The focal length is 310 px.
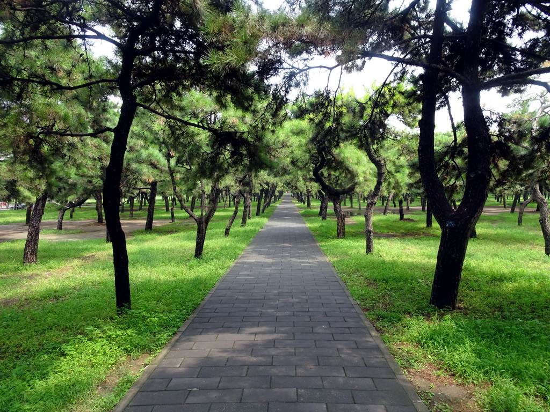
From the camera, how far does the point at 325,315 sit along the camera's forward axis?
17.0 ft

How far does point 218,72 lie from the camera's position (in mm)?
3840

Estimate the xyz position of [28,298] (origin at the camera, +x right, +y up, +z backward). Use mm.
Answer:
(-5287, -1989, -6562)

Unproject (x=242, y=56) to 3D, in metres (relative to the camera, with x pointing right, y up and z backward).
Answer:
(-0.37, 1.69, -3.44)

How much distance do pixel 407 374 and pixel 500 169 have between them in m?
5.48

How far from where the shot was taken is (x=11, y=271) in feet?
29.9

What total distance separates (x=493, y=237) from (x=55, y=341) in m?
18.5

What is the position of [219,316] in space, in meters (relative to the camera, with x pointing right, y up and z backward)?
(-0.94, -1.89, -5.23)

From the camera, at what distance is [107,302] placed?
19.6 ft

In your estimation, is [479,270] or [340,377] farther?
[479,270]

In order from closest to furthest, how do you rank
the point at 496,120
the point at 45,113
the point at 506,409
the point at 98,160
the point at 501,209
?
the point at 506,409, the point at 45,113, the point at 496,120, the point at 98,160, the point at 501,209

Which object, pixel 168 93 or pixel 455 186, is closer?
pixel 168 93

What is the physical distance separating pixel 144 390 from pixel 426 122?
5.99 m

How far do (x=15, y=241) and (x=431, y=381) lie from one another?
19183mm

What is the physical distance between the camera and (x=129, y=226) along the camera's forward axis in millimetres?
23656

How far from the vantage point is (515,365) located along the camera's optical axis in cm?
349

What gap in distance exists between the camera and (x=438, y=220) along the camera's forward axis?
5465 millimetres

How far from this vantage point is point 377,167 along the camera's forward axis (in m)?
10.4

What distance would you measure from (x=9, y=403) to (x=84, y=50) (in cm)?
565

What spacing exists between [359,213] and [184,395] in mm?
33240

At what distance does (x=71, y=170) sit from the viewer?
8914 mm

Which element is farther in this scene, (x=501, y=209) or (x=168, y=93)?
(x=501, y=209)

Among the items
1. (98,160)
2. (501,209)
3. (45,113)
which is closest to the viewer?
(45,113)
